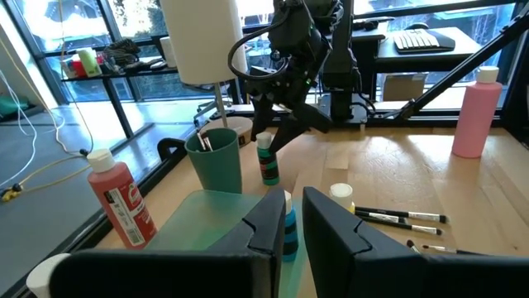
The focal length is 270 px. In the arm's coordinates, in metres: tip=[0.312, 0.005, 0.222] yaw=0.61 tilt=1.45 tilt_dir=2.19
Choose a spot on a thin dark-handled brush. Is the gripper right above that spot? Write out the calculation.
Thin dark-handled brush: at (434, 231)
Where the gripper would land: below the image
Gap right in the image ~ 0.201 m
Gap up in the image ~ 0.189 m
Image right, in the arm's axes = (cos(yaw), sin(yaw)) = (cos(0.61), sin(0.61)) = (0.820, 0.573)
Image up, in the arm's axes = (-sin(yaw), cos(yaw)) = (-0.573, 0.820)
Move = gap right * image right + gap up * image up = 0.201 * (0.820, 0.573) + 0.189 * (-0.573, 0.820) = (0.057, 0.270) m
Goal = tip + move = (0.312, 0.005) + (0.057, 0.270) = (0.369, 0.275) m
Distance to move = sqrt(0.057**2 + 0.270**2) = 0.276 m
Lined up (within 0.02 m)? 0.276 >= 0.02, so no
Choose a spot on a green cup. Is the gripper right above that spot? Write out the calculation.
Green cup: at (216, 164)
Where the gripper would land: below the image
Gap right in the image ~ -0.100 m
Gap up in the image ~ 0.267 m
Image right, in the arm's axes = (cos(yaw), sin(yaw)) = (cos(0.61), sin(0.61)) = (0.820, 0.573)
Image up, in the arm's axes = (-sin(yaw), cos(yaw)) = (-0.573, 0.820)
Move = gap right * image right + gap up * image up = -0.100 * (0.820, 0.573) + 0.267 * (-0.573, 0.820) = (-0.235, 0.162) m
Goal = tip + move = (0.312, 0.005) + (-0.235, 0.162) = (0.077, 0.167) m
Distance to move = sqrt((-0.235)**2 + 0.162**2) = 0.285 m
Lined up (within 0.02 m)? 0.285 >= 0.02, so no
